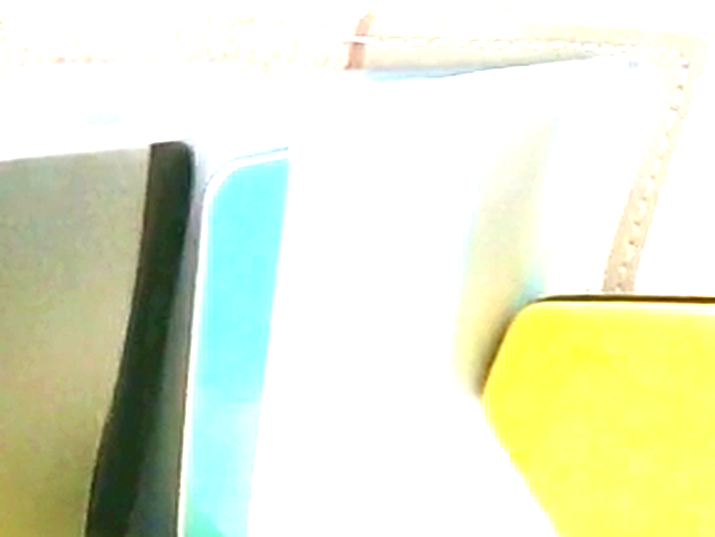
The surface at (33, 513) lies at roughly 7.4 cm from the camera.
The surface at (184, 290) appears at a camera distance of 7.7 cm.
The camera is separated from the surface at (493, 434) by 11.2 cm.
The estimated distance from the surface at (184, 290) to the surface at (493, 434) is 4.9 cm.
